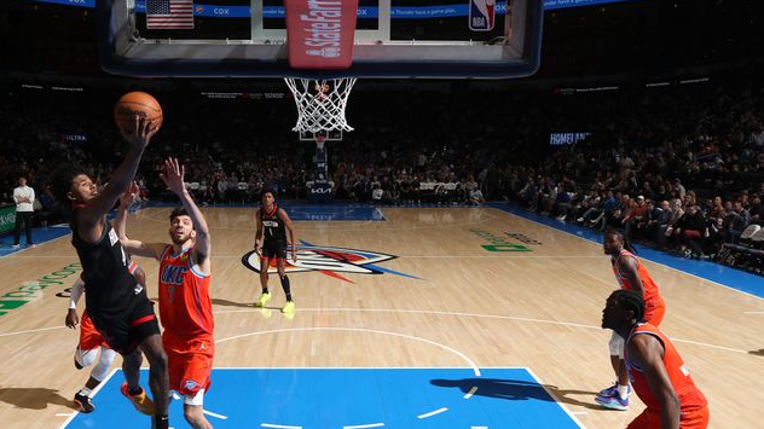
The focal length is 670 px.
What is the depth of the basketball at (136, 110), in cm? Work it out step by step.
Edges: (114, 112), (163, 112)
Actual size ≈ 26.5 cm
Size in pixels = 163 - 114 = 49 px
Distance = focal length · actual size / size in pixels = 670 · 26.5 / 49 = 362.3 cm
